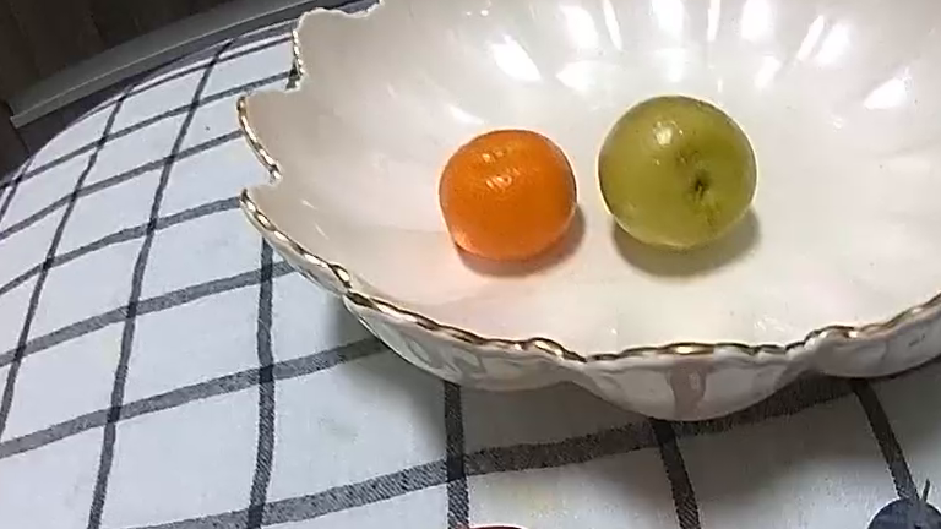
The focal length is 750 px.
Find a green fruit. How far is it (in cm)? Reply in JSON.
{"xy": [674, 167], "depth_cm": 21.0}
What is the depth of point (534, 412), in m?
0.215
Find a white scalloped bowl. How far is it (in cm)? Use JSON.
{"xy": [912, 127], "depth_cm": 26.2}
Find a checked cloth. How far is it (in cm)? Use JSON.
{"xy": [123, 404], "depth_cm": 23.2}
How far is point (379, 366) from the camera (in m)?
0.233
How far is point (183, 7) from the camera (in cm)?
58.3
